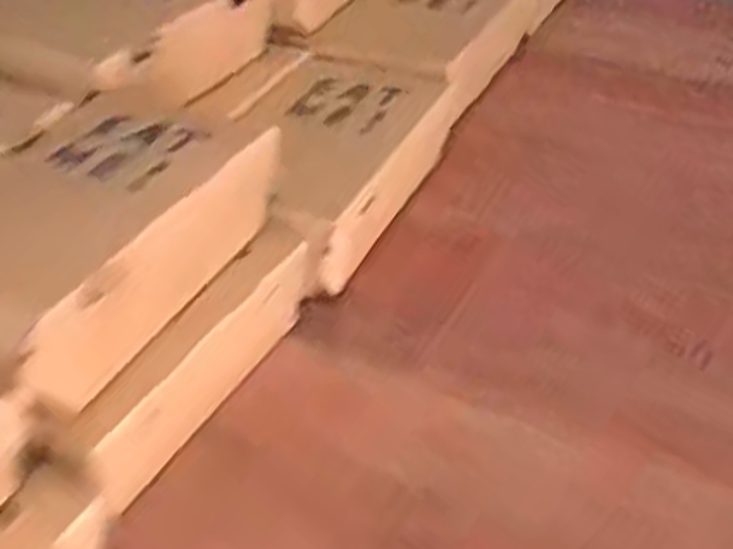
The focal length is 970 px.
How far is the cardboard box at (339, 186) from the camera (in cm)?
51.1
